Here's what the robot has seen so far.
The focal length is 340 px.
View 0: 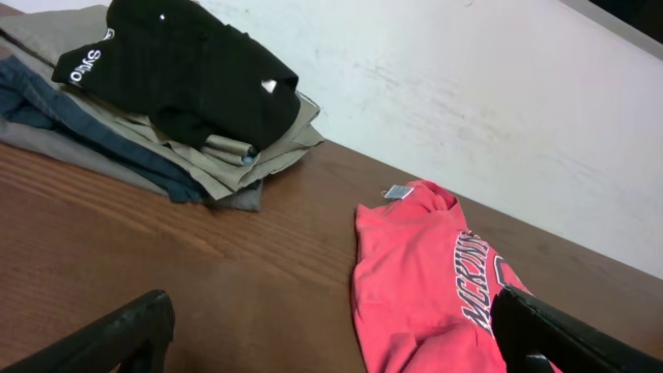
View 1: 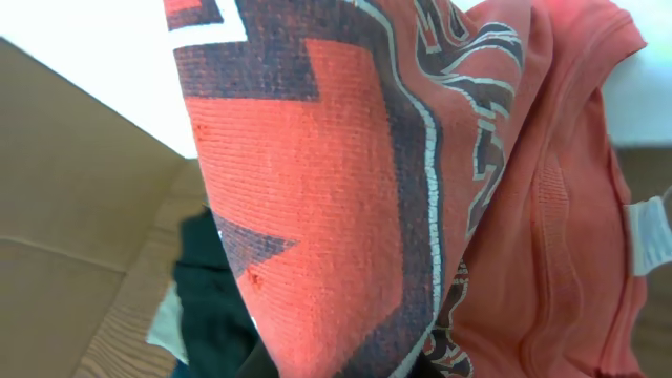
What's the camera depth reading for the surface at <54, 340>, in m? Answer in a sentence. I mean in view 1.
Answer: Judging by eye, the surface at <54, 340> is 0.465 m from the camera.
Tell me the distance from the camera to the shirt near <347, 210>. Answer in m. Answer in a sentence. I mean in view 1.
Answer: Along the camera's viewing axis, the shirt near <347, 210> is 0.064 m out.
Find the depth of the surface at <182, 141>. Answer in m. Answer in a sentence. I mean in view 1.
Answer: The surface at <182, 141> lies at roughly 0.564 m from the camera.
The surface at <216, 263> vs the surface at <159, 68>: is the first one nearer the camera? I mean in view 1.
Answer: Yes
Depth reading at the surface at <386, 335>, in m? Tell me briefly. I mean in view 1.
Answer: The surface at <386, 335> is at a depth of 0.065 m.
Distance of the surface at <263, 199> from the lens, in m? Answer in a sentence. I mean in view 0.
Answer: Along the camera's viewing axis, the surface at <263, 199> is 0.400 m out.
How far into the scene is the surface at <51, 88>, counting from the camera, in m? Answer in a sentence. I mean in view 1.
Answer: The range from the camera to the surface at <51, 88> is 0.452 m.
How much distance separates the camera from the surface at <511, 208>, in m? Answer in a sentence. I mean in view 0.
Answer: In camera coordinates, the surface at <511, 208> has a depth of 0.689 m.
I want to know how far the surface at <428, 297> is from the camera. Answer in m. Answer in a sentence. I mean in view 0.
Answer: The z-distance from the camera to the surface at <428, 297> is 0.369 m.
